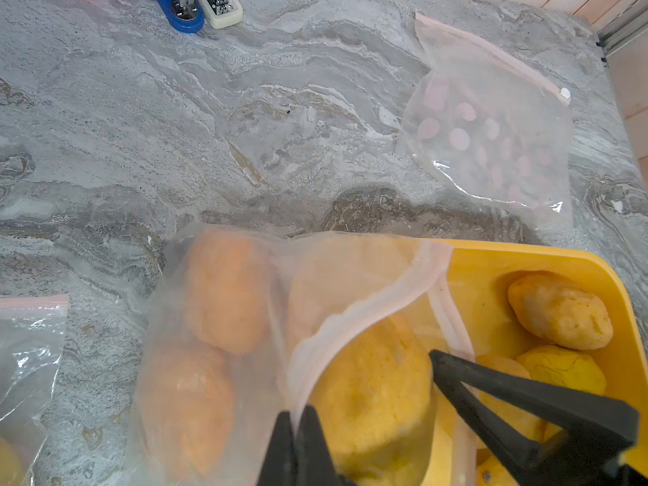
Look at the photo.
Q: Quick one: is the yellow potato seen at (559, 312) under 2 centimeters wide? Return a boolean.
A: false
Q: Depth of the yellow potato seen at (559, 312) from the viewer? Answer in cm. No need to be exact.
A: approximately 33 centimeters
